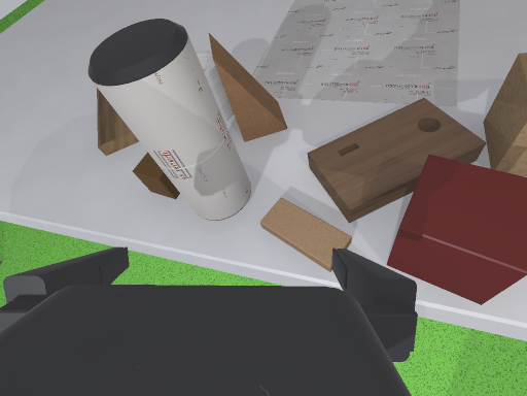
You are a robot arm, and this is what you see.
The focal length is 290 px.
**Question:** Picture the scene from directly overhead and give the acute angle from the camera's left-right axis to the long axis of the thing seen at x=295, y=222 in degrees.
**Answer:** 40

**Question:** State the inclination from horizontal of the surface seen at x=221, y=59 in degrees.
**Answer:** 63

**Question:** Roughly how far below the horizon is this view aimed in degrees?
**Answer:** 54

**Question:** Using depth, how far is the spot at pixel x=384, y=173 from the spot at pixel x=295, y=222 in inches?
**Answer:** 3

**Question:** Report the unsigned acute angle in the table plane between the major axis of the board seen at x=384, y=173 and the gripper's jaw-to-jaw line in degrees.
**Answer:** 23

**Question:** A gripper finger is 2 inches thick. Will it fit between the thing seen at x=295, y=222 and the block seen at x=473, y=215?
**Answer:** Nope.

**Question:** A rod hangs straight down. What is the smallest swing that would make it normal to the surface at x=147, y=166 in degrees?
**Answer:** 0

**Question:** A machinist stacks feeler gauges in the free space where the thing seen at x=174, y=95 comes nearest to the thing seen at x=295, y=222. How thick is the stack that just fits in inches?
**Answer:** 1

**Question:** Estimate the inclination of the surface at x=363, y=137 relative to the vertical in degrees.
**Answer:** 90

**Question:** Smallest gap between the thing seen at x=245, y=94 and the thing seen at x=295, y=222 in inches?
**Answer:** 3

